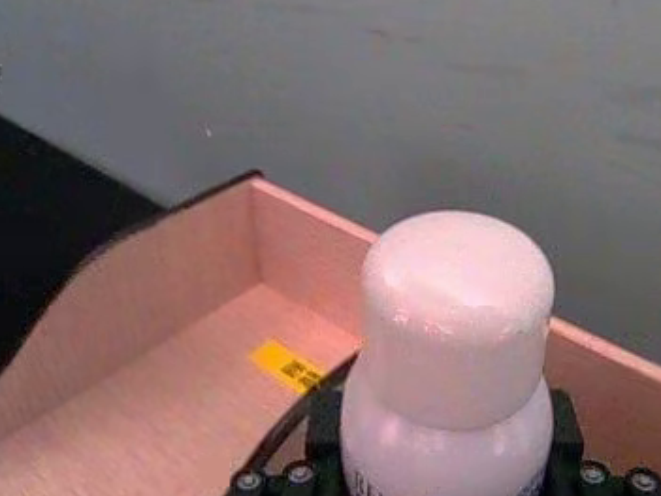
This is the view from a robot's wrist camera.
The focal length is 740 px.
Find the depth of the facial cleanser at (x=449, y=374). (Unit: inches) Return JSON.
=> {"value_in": 4.6}
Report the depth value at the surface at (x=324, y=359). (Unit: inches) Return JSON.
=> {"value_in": 12.1}
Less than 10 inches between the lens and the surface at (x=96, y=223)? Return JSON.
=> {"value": false}
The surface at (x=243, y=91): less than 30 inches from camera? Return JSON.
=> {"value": true}
